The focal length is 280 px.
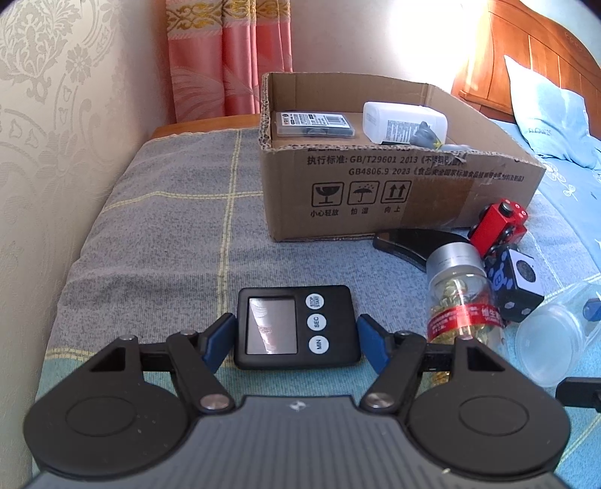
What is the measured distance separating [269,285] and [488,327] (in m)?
0.134

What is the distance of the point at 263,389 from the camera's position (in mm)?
134

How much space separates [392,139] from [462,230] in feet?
0.388

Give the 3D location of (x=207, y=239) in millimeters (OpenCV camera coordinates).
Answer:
(-68, -10, 205)

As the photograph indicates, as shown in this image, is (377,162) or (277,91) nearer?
(377,162)

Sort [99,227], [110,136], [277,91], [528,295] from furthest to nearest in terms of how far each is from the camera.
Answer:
[277,91]
[110,136]
[99,227]
[528,295]

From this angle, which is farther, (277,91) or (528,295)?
(277,91)

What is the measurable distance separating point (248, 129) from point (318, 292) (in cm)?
26.7

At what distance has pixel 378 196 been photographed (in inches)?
7.10

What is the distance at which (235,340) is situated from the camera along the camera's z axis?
0.451 feet

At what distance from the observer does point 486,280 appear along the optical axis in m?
0.133

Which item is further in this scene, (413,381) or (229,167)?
(229,167)

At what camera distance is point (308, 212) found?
0.184 metres

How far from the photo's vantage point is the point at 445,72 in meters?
0.884

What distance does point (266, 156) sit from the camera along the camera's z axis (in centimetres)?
15.0

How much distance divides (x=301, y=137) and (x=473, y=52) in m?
0.935

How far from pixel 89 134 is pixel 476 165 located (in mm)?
358

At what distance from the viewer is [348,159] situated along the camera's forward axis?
0.512 ft

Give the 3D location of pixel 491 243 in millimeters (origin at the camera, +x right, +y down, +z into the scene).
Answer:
(149, -7, 177)

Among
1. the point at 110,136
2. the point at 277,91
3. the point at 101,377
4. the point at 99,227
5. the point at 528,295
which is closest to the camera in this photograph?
the point at 101,377

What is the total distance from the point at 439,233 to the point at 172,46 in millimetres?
489

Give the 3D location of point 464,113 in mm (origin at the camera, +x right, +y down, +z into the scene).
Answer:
(213, -176, 278)

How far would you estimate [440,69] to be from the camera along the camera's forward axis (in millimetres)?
879
